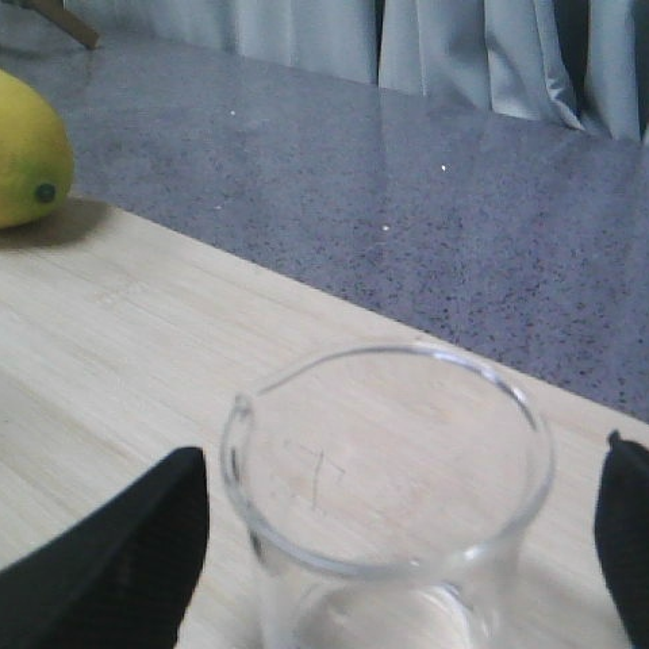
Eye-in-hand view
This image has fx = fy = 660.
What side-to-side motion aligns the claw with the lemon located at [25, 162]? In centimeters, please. Just about 14.7 cm left.
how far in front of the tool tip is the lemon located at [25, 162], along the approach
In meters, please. That'd be 0.164 m.
